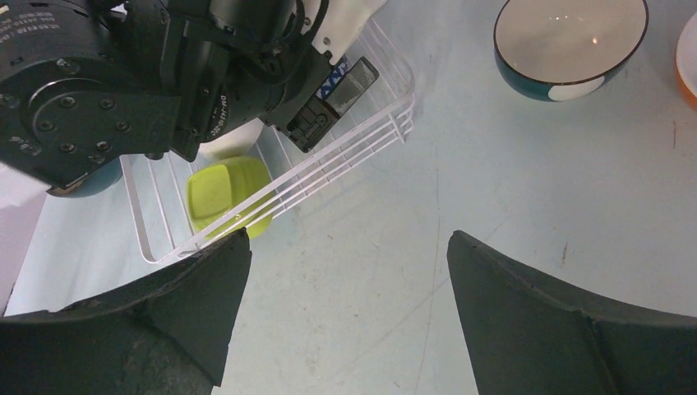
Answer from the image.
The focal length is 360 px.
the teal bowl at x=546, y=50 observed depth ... 13.6 inches.
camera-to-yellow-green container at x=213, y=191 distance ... 15.1 inches.
